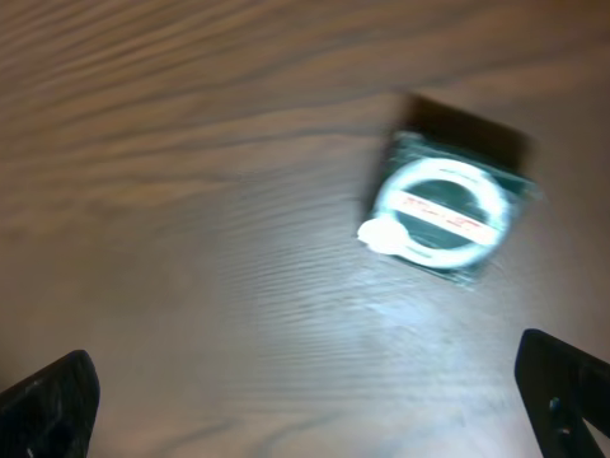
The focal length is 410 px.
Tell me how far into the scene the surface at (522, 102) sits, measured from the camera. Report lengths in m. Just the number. 0.194
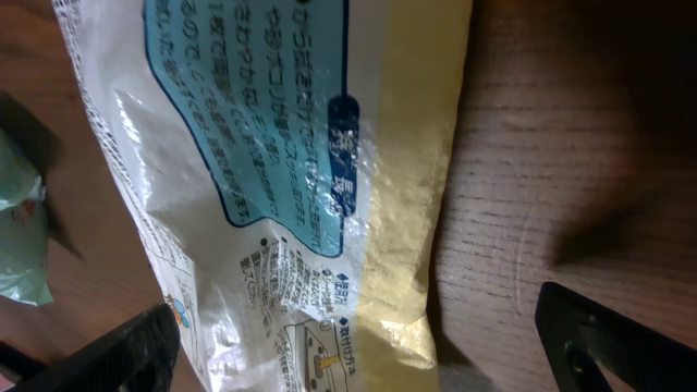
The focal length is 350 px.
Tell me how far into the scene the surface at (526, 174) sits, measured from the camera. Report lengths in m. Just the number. 0.093
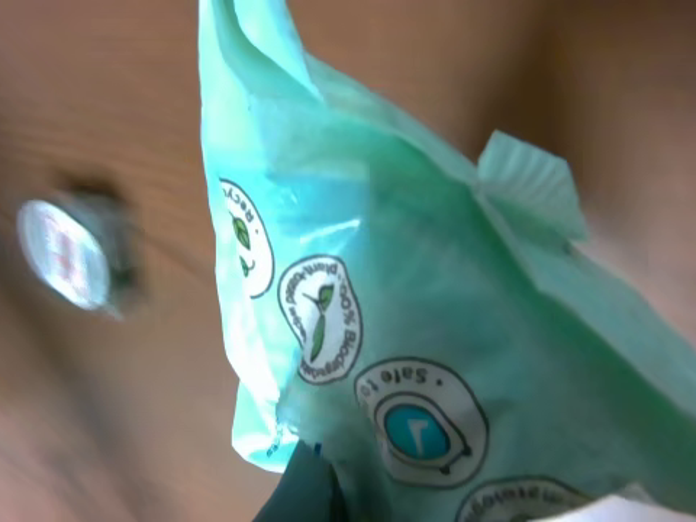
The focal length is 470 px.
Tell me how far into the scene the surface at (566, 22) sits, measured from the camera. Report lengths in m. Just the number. 0.153
